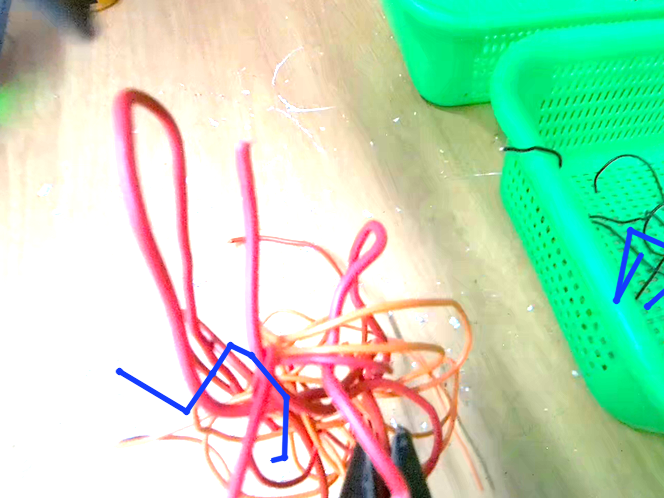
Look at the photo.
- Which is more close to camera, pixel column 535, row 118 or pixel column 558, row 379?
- Pixel column 558, row 379 is nearer the lens.
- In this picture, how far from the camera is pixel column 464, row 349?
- 0.218 meters or so.
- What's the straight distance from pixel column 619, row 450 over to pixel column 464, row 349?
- Looks like 0.104 meters.
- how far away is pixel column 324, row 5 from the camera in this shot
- 0.426 meters from the camera.
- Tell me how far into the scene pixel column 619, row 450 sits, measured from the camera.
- Maybe 0.184 meters.
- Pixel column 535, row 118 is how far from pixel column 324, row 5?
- Straight line: 0.301 meters.
